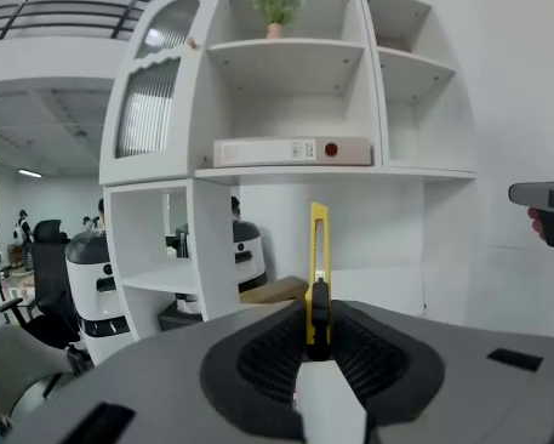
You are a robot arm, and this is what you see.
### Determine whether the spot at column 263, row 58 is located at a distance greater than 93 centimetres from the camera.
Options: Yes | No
No

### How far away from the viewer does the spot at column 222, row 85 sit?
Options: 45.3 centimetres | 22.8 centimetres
45.3 centimetres

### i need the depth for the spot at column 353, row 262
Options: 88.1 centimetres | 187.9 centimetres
88.1 centimetres

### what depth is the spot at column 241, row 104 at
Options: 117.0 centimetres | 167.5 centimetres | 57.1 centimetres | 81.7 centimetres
57.1 centimetres

